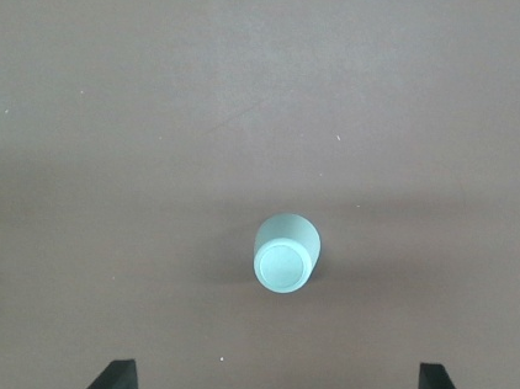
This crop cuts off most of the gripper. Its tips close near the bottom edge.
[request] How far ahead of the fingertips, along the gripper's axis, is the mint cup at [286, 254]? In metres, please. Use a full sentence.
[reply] To be level with the mint cup at [286, 254], the gripper must still advance 0.296 metres.
